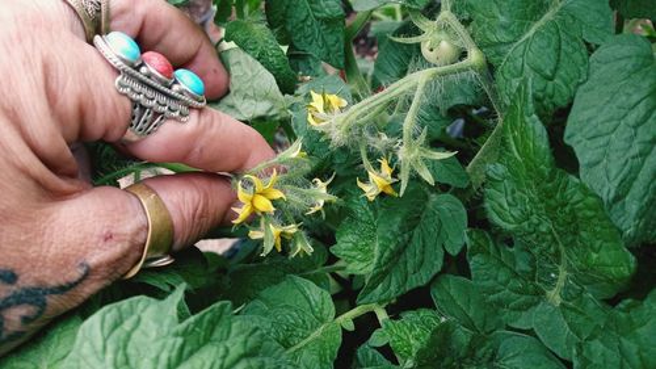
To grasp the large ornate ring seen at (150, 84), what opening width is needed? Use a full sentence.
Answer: A grasp on the large ornate ring seen at (150, 84) requires a jaw opening of about 3.2 centimeters.
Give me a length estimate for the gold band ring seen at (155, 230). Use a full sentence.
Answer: In the real world, the longest dimension of the gold band ring seen at (155, 230) is about 2.1 centimeters.
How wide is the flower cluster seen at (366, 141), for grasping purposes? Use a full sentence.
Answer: Side to side, the width of the flower cluster seen at (366, 141) is about 4.5 centimeters.
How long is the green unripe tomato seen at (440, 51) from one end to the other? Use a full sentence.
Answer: The estimated length of the green unripe tomato seen at (440, 51) is 1.1 centimeters.
